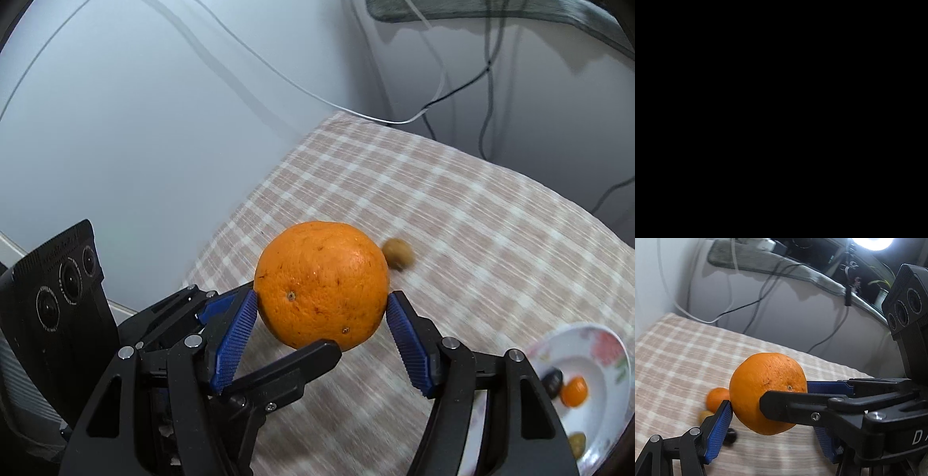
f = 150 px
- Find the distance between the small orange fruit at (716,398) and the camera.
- The camera is 16.7 centimeters from the small orange fruit at (716,398).
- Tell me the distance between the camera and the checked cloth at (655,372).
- Roughly 17.0 centimeters from the viewpoint.
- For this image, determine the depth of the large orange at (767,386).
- Estimated at 9.9 centimeters.
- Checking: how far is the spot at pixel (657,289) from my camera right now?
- About 21.0 centimeters.
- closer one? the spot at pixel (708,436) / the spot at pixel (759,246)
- It's the spot at pixel (708,436).
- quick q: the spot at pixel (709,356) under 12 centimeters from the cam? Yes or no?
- no
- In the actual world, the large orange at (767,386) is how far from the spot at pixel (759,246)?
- Just about 41.3 centimeters.
